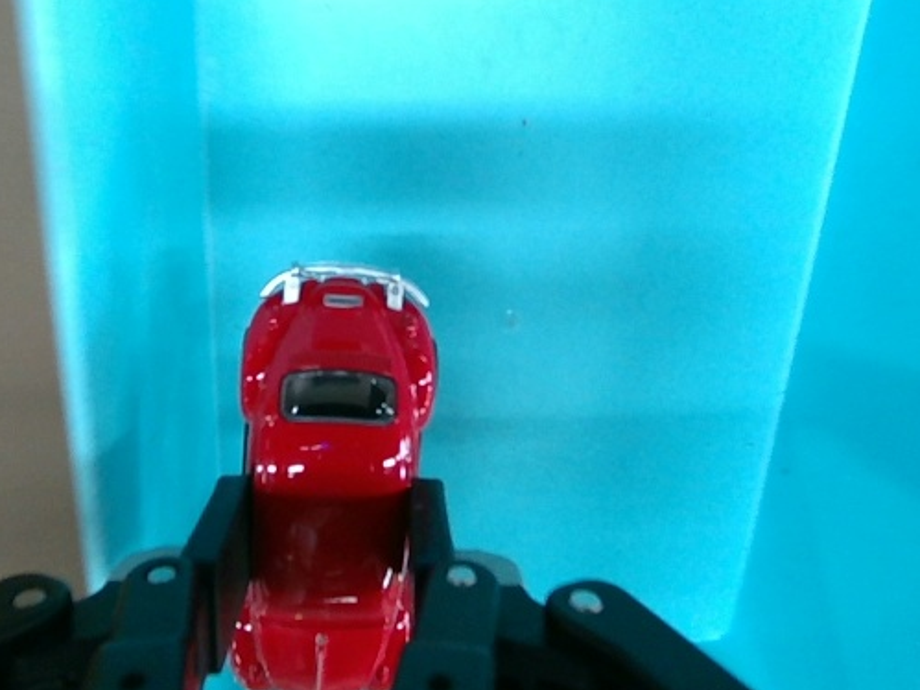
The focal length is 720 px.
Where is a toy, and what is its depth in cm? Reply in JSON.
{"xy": [342, 353], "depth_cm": 15.8}
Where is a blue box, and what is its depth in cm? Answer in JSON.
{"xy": [620, 80], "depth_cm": 23.6}
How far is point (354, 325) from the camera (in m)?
0.166
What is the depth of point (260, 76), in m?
0.232
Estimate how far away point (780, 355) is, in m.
0.268
